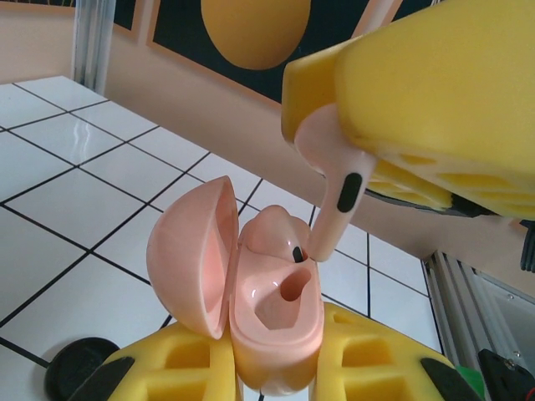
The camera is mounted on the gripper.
To reach the pale pink charging case located at <212, 279>, which vertical direction in the picture must the pale pink earbud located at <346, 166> travel?
a) up
b) down
b
Which way across the photo must the pale pink earbud be dragged so that it reaches the pale pink charging case located at <212, 279>? Choose right or left.
a) right
b) left
b
Based on the image, is the pale pink charging case located at <212, 279> less than 30 mm across?
a) No
b) Yes
a
